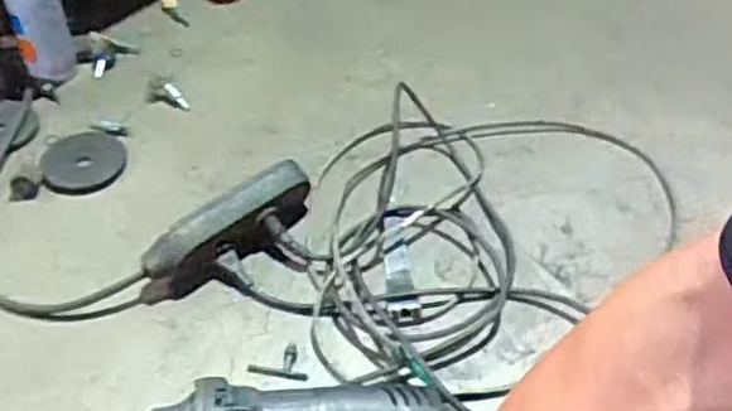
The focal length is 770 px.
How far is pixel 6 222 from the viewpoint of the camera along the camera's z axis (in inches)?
31.57

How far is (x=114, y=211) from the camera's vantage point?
82.1cm

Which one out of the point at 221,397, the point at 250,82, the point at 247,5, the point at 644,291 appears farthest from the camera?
the point at 247,5

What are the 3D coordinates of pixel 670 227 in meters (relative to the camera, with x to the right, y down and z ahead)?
(0.321, 0.023, 0.809)

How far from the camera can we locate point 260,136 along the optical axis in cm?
91.5

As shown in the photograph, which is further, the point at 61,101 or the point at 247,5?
the point at 247,5

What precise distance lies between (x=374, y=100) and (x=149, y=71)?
28.7cm

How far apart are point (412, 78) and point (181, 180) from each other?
0.30 metres

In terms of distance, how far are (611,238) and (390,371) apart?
0.937ft

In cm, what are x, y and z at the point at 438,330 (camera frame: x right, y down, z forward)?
(6.6, 11.4, 69.7)

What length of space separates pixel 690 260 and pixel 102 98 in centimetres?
78.7

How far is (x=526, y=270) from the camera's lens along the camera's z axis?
755 mm

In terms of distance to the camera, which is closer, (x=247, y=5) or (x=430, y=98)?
(x=430, y=98)

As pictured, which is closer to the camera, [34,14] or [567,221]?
[567,221]

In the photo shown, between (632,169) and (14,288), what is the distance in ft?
2.19

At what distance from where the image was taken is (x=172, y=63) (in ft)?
3.23

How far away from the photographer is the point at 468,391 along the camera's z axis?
670 millimetres

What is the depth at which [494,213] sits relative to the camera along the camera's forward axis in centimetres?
81.8

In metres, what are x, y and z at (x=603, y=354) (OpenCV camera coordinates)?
(0.104, 0.065, 0.334)

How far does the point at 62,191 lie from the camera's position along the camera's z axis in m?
0.83

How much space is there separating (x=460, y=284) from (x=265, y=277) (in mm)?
188

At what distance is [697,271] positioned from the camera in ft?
1.02

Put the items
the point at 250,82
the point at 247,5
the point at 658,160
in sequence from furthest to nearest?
the point at 247,5, the point at 250,82, the point at 658,160
